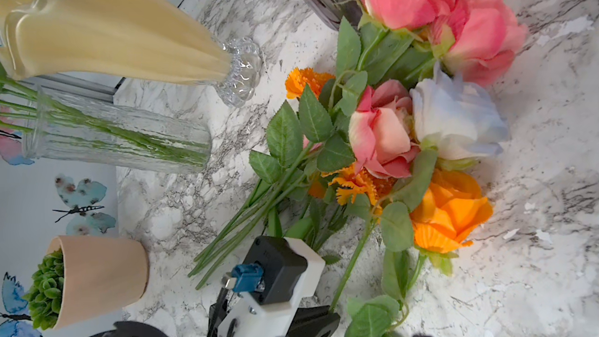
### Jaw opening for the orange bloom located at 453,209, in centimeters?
I'd estimate 3.9 cm.

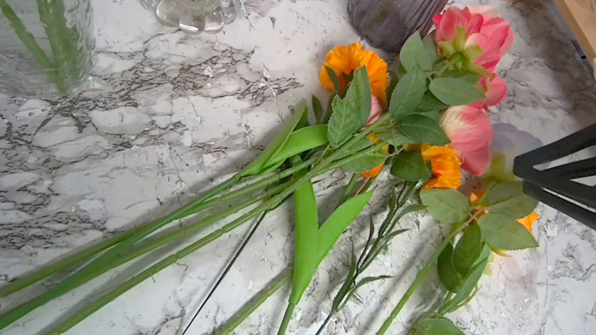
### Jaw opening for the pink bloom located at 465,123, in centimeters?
I'd estimate 4.3 cm.

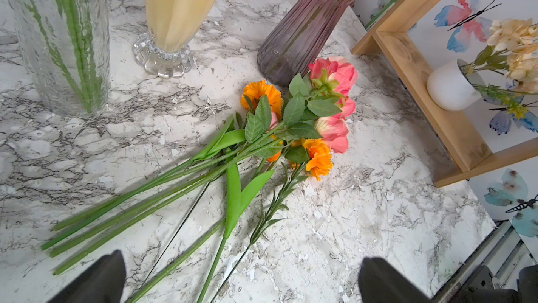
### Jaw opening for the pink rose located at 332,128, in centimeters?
I'd estimate 4.4 cm.

